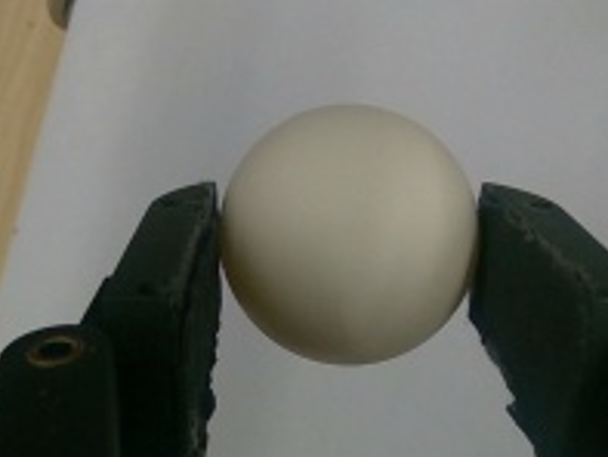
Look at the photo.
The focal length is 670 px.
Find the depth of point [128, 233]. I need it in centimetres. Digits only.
36.3

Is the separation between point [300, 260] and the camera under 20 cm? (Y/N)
Y

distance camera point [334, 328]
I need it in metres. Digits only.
0.089

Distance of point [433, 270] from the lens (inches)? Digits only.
3.5

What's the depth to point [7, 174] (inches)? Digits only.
15.7

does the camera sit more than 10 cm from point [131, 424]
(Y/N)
N

